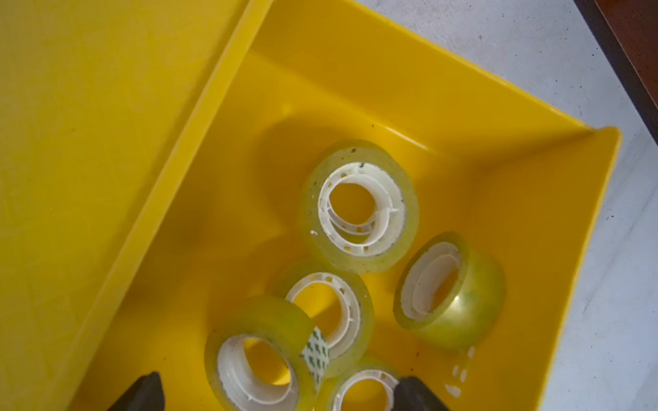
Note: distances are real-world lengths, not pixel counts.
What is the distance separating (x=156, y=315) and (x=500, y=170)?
6.89 inches

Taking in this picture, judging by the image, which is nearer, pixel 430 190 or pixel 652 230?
pixel 430 190

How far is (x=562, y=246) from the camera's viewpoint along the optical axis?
12.3 cm

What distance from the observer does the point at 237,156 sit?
0.158 meters

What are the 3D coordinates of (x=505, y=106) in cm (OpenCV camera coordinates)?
(6.6, -3.5, 13.7)

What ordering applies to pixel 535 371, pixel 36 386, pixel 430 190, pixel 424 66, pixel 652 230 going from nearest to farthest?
1. pixel 36 386
2. pixel 535 371
3. pixel 424 66
4. pixel 430 190
5. pixel 652 230

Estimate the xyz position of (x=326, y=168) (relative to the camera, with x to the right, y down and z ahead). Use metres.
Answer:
(-0.002, -0.014, 0.133)

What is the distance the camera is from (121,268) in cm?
8.1

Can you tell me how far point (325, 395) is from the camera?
14.2cm

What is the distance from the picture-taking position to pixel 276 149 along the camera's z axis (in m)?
0.163

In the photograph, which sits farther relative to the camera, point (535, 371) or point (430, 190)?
point (430, 190)

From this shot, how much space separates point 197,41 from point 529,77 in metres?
0.394

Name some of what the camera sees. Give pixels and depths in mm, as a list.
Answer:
- tilted roll (260, 366): 147 mm

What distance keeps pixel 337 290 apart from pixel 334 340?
21 mm

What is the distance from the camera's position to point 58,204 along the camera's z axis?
0.082m

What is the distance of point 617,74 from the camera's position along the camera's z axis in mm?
408

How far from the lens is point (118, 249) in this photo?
83 millimetres

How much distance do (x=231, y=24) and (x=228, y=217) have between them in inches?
3.23
